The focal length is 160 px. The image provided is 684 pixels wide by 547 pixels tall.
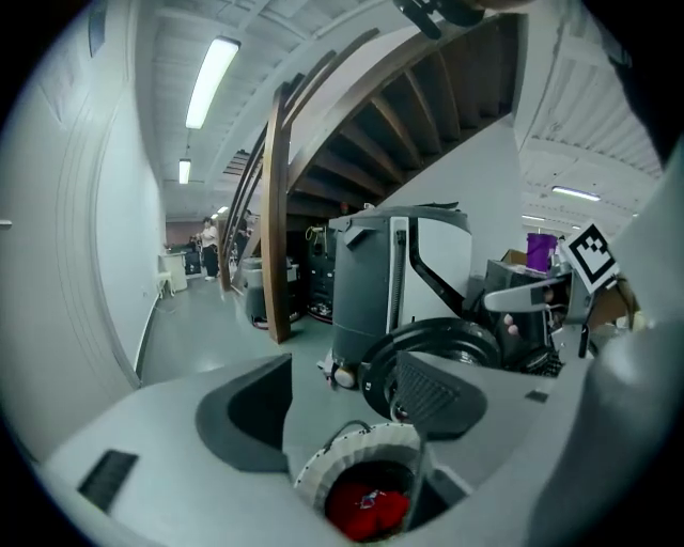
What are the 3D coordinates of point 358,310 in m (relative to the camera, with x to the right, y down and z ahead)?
(0.080, 0.167, 0.771)

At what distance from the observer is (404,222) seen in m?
0.615

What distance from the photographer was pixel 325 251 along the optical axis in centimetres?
158.5

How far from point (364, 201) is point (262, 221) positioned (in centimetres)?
130.9

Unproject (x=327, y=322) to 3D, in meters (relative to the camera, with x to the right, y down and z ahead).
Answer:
(-0.158, 0.499, 1.703)

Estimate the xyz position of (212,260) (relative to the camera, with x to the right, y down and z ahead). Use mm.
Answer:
(-3061, -381, 3184)

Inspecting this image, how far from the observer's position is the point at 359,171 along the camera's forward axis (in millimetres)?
1375

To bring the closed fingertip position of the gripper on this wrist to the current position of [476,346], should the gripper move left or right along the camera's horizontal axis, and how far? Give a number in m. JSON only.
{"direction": "right", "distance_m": 0.357}

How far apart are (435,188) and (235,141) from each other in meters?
2.771

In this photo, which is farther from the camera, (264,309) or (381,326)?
(264,309)

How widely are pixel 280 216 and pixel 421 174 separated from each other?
160.7 centimetres

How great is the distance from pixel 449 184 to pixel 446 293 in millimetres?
1522

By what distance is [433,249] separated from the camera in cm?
59.1

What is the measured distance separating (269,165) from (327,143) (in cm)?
46.7

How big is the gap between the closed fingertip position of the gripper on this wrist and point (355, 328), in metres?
0.722

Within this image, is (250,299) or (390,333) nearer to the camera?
(390,333)

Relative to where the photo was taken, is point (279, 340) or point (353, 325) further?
point (279, 340)

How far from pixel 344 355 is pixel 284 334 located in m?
0.728

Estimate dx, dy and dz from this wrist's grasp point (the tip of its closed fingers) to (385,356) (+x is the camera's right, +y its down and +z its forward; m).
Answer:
(0.118, 0.182, 0.325)

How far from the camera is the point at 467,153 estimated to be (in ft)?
3.925

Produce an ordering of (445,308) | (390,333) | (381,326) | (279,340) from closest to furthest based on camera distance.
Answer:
(390,333)
(445,308)
(381,326)
(279,340)

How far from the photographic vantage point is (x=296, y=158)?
1023mm

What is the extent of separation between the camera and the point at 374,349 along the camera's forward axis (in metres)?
0.466

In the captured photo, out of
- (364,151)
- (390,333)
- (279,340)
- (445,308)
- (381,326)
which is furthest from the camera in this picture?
(279,340)

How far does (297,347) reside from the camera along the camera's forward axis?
1.274 metres

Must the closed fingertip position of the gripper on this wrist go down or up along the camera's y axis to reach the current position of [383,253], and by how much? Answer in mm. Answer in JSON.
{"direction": "up", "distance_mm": 150}

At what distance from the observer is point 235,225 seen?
1.799 meters
